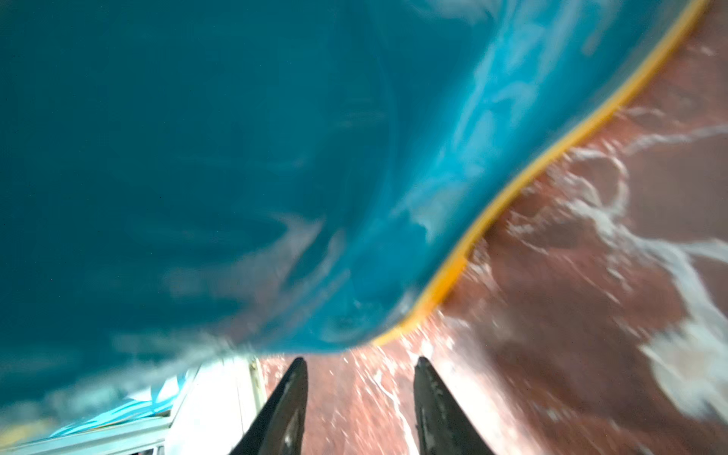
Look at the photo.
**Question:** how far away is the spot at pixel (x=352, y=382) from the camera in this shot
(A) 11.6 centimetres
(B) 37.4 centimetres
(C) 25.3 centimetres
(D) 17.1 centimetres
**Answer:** D

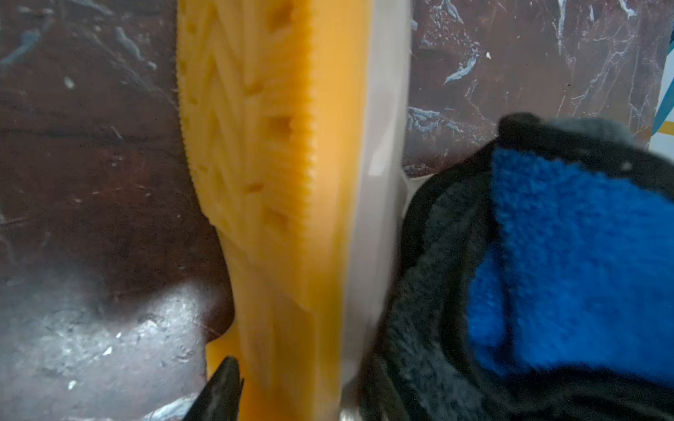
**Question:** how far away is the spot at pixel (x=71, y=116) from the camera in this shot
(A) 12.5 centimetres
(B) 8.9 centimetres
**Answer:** B

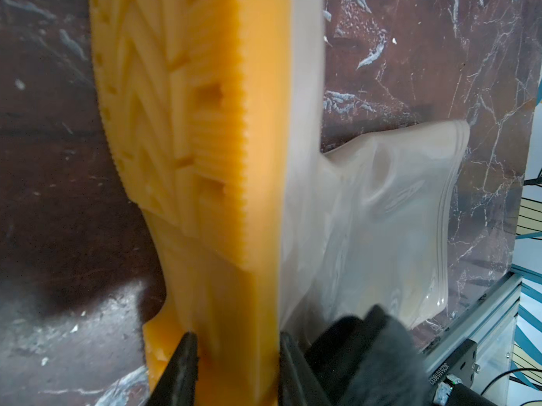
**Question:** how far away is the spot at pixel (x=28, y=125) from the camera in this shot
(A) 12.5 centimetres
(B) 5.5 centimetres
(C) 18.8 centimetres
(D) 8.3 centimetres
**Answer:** D

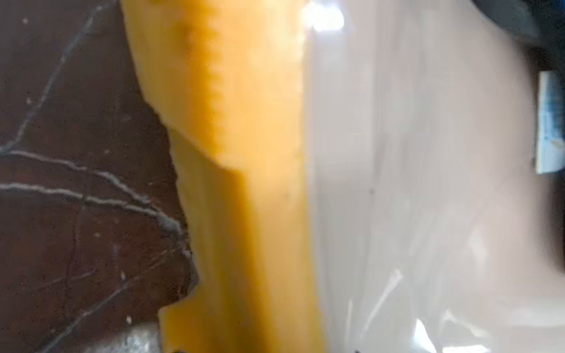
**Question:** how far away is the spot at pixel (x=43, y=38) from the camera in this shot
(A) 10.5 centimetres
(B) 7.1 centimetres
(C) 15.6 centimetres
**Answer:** A

